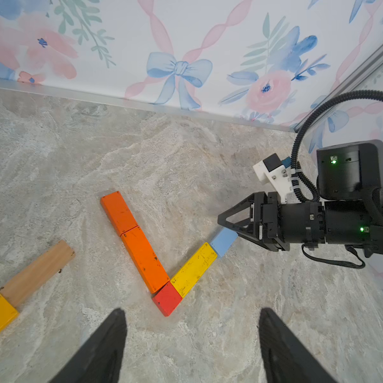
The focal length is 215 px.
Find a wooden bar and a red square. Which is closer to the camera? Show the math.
Wooden bar: at (37, 271), depth ≈ 24.6 cm
Red square: at (166, 298), depth ≈ 29.6 cm
Compare the depths: 24.6 < 29.6
Closer: wooden bar
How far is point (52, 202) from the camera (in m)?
0.297
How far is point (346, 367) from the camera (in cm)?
39.6
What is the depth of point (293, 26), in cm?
44.6
